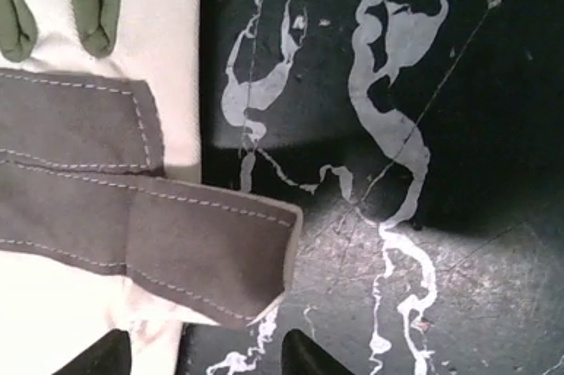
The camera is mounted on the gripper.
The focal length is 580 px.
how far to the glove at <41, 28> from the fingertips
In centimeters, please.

12.2 cm

